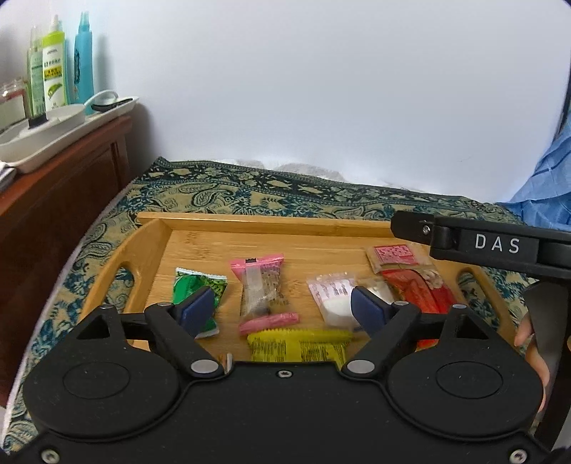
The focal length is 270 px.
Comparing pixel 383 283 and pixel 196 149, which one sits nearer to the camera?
pixel 383 283

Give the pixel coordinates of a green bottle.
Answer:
(54,71)

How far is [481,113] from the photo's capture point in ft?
1.366

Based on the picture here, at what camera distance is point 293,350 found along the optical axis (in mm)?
164

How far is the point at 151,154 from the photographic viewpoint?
19.37 inches

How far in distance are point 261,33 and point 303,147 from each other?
0.229 m

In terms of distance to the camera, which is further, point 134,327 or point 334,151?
point 334,151

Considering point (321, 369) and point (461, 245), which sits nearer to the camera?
point (321, 369)

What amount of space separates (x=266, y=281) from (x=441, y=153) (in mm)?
483

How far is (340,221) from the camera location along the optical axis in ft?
0.965

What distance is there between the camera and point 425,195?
1.527 feet

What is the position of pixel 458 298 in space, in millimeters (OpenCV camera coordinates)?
(179, 76, 223)

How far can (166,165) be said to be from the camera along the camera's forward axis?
454mm

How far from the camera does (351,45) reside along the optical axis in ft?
1.217

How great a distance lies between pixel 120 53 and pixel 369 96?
0.489m

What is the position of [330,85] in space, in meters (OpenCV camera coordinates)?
(0.081, -0.245, 0.418)

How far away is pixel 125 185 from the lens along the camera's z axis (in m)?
0.414

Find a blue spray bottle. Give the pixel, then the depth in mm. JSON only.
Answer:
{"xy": [84, 61], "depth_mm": 311}

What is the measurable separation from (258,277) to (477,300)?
0.249m
